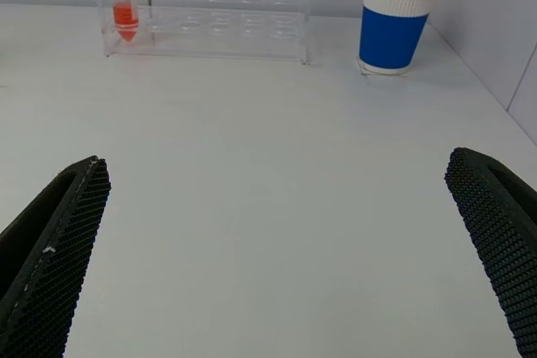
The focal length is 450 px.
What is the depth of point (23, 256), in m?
0.092
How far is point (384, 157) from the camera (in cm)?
37.9
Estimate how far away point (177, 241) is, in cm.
29.5
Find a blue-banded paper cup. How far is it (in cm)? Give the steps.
Pixel: (394, 11)
Edges: (362, 22), (423, 27)
Size in pixels = sqrt((423 - 362)^2 + (27 - 22)^2) = 61 px
Physical size: about 6.3 cm
Depth = focal length * physical size / size in pixels = 450 * 6.3 / 61 = 46.5 cm
